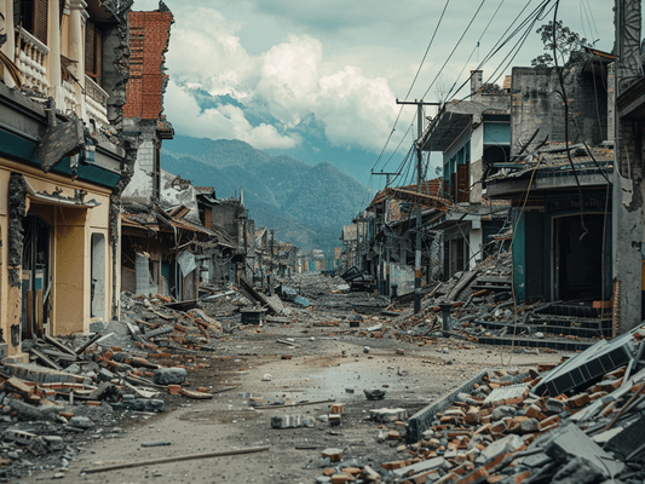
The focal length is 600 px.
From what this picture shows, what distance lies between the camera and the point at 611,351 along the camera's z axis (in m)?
6.88

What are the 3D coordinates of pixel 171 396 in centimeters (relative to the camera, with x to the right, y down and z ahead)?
(-236, 241, 928)

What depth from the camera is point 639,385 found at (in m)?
5.61

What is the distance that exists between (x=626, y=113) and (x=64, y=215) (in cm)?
1112

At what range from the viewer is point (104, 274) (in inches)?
550

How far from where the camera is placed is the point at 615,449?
472 cm

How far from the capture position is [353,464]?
5822 mm

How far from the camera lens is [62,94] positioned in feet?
36.4

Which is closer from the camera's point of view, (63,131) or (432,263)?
(63,131)

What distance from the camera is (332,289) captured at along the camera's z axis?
5133 cm

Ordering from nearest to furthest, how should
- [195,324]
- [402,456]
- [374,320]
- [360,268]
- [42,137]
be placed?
[402,456], [42,137], [195,324], [374,320], [360,268]

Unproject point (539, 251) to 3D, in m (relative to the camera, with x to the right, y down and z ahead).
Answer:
(6.86, 0.29, 19.04)

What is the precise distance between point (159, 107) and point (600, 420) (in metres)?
21.5

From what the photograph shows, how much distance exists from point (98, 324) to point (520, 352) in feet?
32.4

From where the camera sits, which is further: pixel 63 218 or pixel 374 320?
pixel 374 320

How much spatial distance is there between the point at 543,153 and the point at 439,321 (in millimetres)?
6106

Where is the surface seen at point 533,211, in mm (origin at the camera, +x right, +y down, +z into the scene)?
(6683, -979, 19087)

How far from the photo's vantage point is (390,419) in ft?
24.6

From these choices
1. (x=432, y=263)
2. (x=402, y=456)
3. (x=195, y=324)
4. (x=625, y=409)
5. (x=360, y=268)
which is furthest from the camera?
(x=360, y=268)

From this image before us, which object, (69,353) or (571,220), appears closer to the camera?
(69,353)

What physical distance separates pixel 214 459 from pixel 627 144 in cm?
939

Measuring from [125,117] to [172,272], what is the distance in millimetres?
6789

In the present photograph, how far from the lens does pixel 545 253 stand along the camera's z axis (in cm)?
1886
